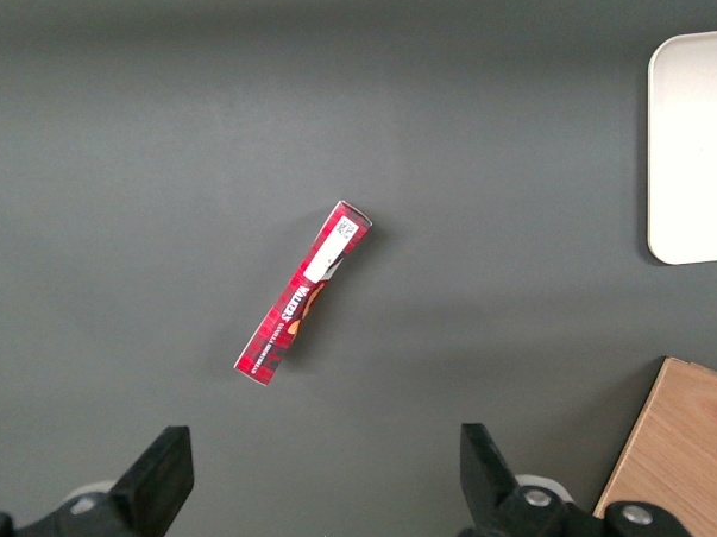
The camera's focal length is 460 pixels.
Operator: Distance of the surface at (466, 196) from the lens?
A. 21.6 inches
B. 2.2 inches
C. 4.6 inches
D. 10.0 inches
Robot: A.
Operator: Let me know the depth of the surface at (184, 304).
A. 91.6 inches
B. 10.9 inches
C. 22.1 inches
D. 45.0 inches
Robot: C.
Operator: Depth to the surface at (501, 194), please.
A. 21.6 inches
B. 10.4 inches
Robot: A.
Operator: Give the depth of the surface at (665, 196) relative to the camera.
A. 38.4 inches
B. 119.4 inches
C. 21.7 inches
D. 67.7 inches
Robot: C.
Operator: Along the viewing direction, how far away is the surface at (398, 358)?
A. 22.7 inches
B. 8.7 inches
C. 5.4 inches
D. 14.1 inches
Robot: A.
Operator: Is the surface at (253, 29) nearer the camera than the surface at (159, 418), or is it the reverse?
A. the surface at (253, 29)
B. the surface at (159, 418)
Robot: A.
Operator: So how far is the surface at (184, 304) from the surface at (466, 196)?
A. 6.7 inches
B. 1.5 inches
C. 3.1 inches
D. 14.3 inches
Robot: D.
Operator: How much is the distance from the surface at (665, 196) to the surface at (253, 29)?
A. 6.1 inches
B. 20.4 inches
C. 13.6 inches
D. 9.1 inches
Robot: B.
